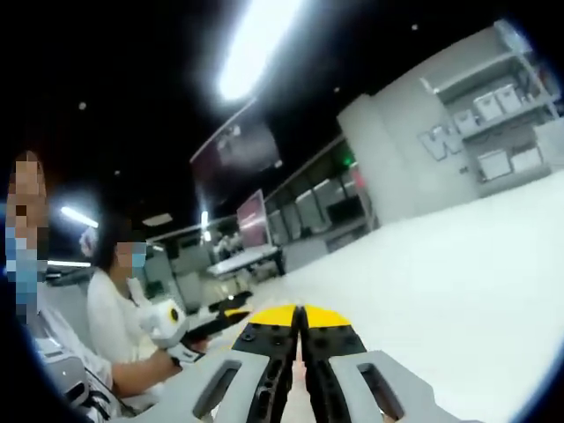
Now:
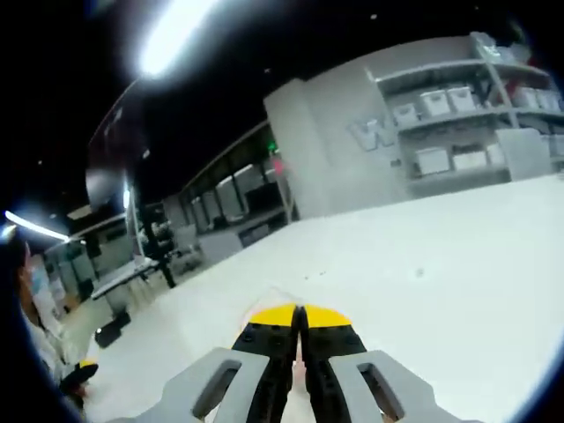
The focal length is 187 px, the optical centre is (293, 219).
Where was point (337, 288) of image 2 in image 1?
[432, 252]
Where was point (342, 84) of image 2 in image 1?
[405, 96]
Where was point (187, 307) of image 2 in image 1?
[315, 281]
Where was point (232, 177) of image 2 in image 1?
[311, 191]
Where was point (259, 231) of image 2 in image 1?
[344, 240]
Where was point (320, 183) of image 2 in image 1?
[398, 194]
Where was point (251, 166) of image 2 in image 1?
[328, 180]
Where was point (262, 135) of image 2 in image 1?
[336, 151]
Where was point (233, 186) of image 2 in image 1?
[314, 199]
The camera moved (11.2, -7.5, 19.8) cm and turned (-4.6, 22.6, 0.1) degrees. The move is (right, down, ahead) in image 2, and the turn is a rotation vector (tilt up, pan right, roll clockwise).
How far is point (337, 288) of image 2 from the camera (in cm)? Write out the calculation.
Match in image 1: (432, 252)
Lens distortion: too large to triangulate
Depth by eye ≈ 31.9 cm
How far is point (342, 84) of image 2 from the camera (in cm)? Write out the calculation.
Match in image 1: (405, 96)
Lens distortion: too large to triangulate
Depth by eye ≈ 200.2 cm
